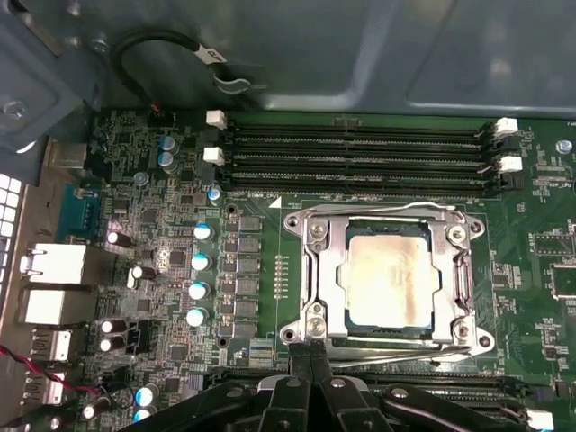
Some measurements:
Input: Estimate depth: the green motherboard @ <530, 270>.
Output: In camera coordinates, the green motherboard @ <530, 270> has a depth of 7.0 inches.
Input: Is the screw @ <316, 328> further away from the camera than the spot at <44, 38>? (yes/no)
Output: yes
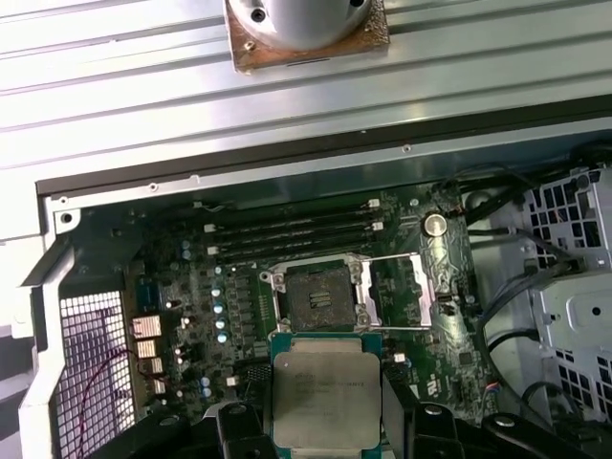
Input: Estimate depth: the cpu cover @ <424, 298>.
Output: In camera coordinates, the cpu cover @ <424, 298> has a depth of 13.5 inches.
Input: Is the spot at <81, 70> further away from the camera than the spot at <363, 414>? (yes/no)
Output: yes
